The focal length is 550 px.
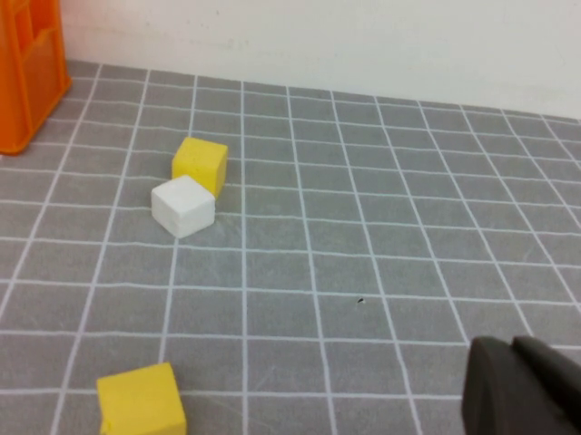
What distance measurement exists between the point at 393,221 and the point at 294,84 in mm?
239

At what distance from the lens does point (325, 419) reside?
0.313 m

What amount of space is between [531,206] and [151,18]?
415 mm

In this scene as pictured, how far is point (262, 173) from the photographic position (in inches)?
19.05

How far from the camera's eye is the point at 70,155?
45.9 centimetres

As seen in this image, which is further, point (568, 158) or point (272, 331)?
point (568, 158)

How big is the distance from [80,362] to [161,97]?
1.040 feet

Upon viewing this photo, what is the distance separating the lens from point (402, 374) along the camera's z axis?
344 mm

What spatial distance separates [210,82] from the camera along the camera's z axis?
0.592 m

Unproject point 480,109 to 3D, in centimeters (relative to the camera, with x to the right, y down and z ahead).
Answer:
(22.4, -14.1, 64.7)

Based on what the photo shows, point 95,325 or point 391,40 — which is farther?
point 391,40

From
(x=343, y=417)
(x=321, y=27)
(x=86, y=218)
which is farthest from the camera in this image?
(x=321, y=27)

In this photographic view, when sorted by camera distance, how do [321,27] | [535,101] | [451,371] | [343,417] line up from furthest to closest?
[535,101] → [321,27] → [451,371] → [343,417]

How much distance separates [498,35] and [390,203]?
261 mm

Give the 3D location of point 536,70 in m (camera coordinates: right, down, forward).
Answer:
(0.280, -0.181, 0.628)

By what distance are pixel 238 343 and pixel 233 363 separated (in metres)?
0.015

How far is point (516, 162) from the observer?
567 millimetres

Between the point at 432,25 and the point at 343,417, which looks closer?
the point at 343,417

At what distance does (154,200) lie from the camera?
404 millimetres

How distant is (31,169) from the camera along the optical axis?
436 mm

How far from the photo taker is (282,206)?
0.453 meters

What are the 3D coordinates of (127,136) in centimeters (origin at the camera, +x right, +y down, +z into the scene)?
(-14.3, -8.4, 49.3)

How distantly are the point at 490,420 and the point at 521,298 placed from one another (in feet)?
1.119
